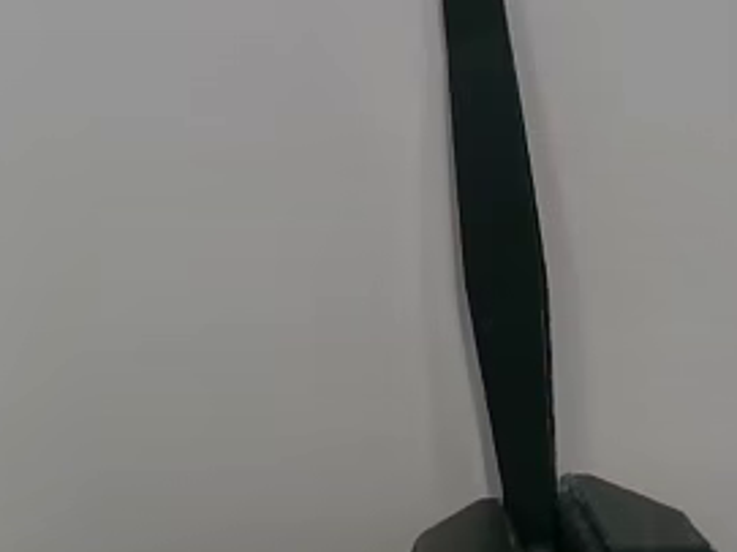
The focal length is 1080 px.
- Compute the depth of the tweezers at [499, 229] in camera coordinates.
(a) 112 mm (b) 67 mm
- (a) 112 mm
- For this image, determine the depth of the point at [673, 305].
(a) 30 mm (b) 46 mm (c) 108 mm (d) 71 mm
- (c) 108 mm
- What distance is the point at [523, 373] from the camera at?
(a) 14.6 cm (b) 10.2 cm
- (b) 10.2 cm
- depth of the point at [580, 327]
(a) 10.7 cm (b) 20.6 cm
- (a) 10.7 cm
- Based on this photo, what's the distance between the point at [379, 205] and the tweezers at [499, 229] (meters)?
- 0.014 m
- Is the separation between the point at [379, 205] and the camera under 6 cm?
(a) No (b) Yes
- (a) No
